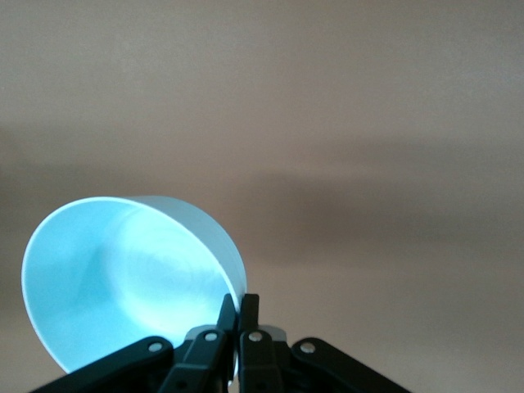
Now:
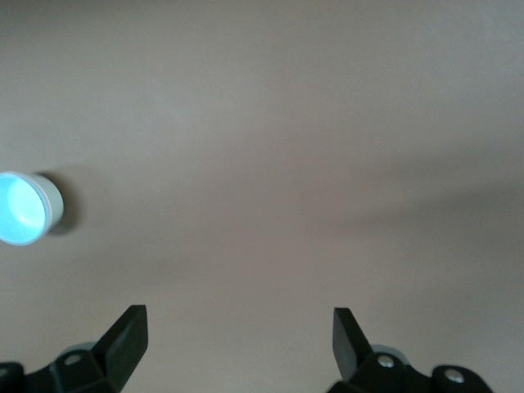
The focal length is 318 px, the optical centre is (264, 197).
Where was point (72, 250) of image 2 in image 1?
out of view
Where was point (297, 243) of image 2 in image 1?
[260, 288]
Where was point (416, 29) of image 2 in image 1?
[474, 82]
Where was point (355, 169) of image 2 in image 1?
[351, 224]
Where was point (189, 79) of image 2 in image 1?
[174, 58]
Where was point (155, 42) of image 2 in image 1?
out of view
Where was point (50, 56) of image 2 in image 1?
out of view
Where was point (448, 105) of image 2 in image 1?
[477, 182]
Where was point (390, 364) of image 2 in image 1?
on the gripper
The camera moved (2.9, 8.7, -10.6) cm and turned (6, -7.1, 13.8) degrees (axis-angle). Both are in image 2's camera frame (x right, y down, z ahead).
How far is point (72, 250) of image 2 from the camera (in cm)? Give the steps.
Match in image 1: out of view, so can't triangulate
Estimated depth ≈ 58.8 cm
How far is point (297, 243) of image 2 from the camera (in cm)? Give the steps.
Match in image 1: (260, 288)
Lens distortion: small
With the camera's turn undone = (260, 288) rotated by (-6, 7.1, -13.8) degrees = (327, 320)
Shift in y = 320 - 243 = 77 px
Pixels from centre = 320 - 197 = 123 px
Depth = (focal length · move down - pixels from centre · move ahead) / shift = (318 · 8.7 - 123 · (-10.6)) / 77 = (2766.6 - (-1303.8)) / 77 = 4070.4 / 77 = 52.9 cm
